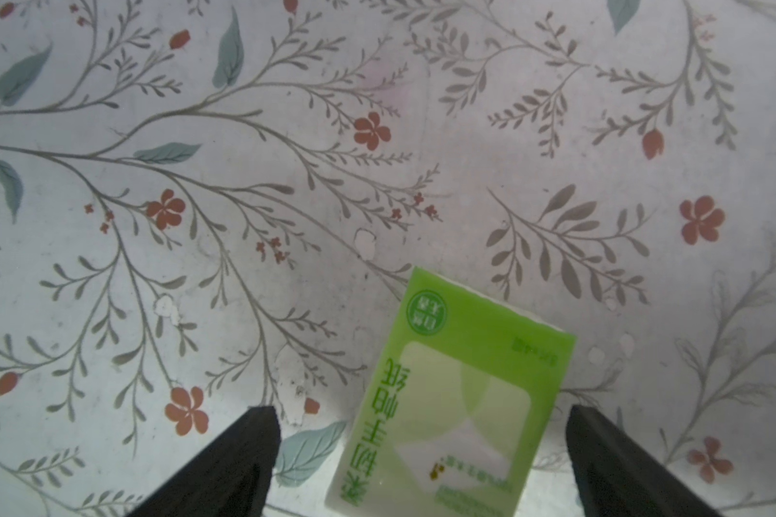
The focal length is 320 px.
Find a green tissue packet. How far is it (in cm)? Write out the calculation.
Location: (437, 458)
Opposite edges: (368, 388), (535, 452)
Size in pixels = √((535 − 368)² + (452 − 388)²) = 179 px
True size ≈ 5.3 cm
Depth = focal length × true size ÷ size in pixels = 320 × 5.3 ÷ 179 = 9.5 cm
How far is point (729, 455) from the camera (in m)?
0.12
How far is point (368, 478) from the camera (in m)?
0.10
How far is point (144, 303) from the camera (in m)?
0.13
